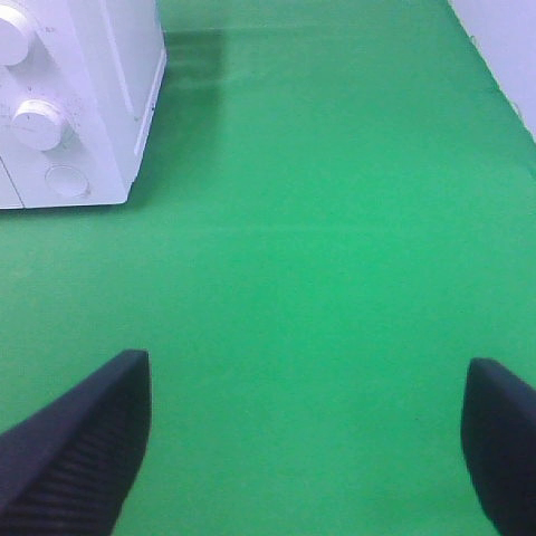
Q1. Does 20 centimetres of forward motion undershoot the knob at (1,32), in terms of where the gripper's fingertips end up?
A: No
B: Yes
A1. B

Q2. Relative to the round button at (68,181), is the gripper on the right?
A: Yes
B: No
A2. A

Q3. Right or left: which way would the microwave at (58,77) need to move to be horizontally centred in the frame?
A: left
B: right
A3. B

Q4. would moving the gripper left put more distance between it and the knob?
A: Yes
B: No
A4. B

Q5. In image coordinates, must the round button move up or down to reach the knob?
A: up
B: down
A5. A

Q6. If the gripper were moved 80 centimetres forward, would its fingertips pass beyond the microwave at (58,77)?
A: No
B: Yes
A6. B

